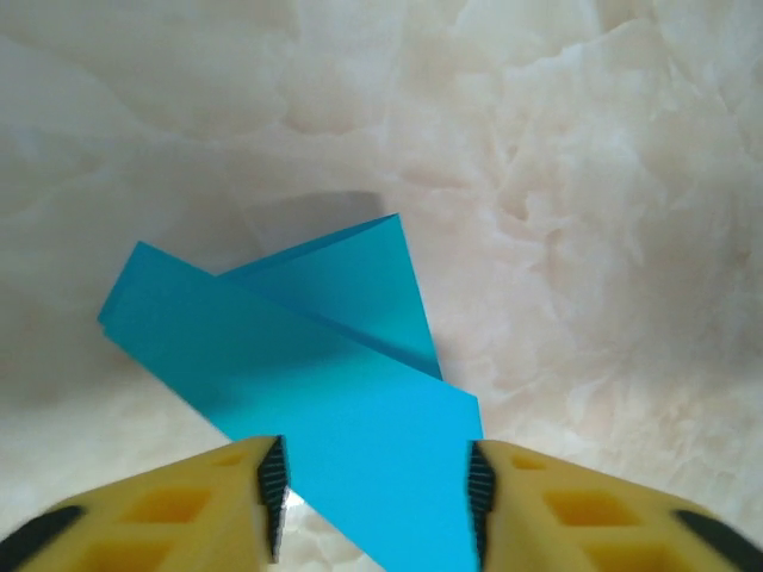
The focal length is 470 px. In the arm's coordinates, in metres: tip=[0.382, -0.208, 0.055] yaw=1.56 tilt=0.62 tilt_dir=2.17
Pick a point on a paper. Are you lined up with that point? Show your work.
Paper: at (305, 346)
Where the gripper would land if lowered vertically: (329, 421)
Gap right in the image: about -0.007 m
Gap up in the image: about 0.020 m
Image right, in the arm's axes = (cos(yaw), sin(yaw)) = (cos(1.56), sin(1.56)) = (0.011, 1.000)
Image up, in the arm's axes = (-sin(yaw), cos(yaw)) = (-1.000, 0.011)
Move = gap right * image right + gap up * image up = -0.007 * (0.011, 1.000) + 0.020 * (-1.000, 0.011) = (-0.020, -0.007) m
Goal = tip + move = (0.382, -0.208) + (-0.020, -0.007) = (0.362, -0.215) m
Length of the move = sqrt((-0.020)^2 + (-0.007)^2) = 0.021 m
Lined up (within 0.02 m)? 0.021 >= 0.02, so no
